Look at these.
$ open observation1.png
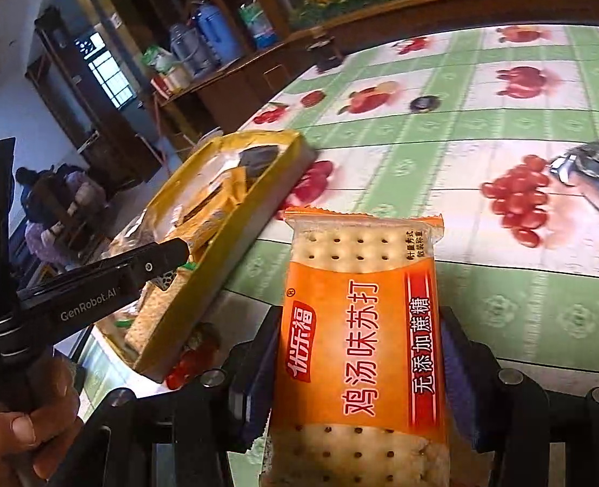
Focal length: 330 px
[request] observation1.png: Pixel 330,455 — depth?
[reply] about 8.0 cm
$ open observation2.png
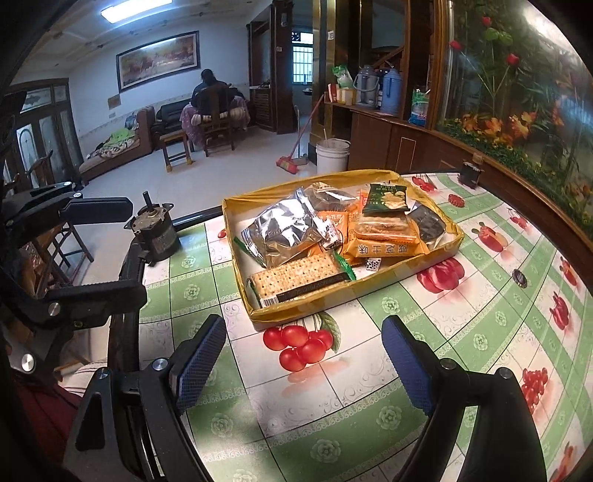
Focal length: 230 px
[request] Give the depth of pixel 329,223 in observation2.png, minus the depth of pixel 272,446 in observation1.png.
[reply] 17.6 cm
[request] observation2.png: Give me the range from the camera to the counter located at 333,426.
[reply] about 14.1 cm
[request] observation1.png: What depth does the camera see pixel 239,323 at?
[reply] about 26.1 cm
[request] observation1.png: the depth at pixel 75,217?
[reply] about 267.5 cm
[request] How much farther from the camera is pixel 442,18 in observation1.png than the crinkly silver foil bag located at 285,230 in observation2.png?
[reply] 67.8 cm
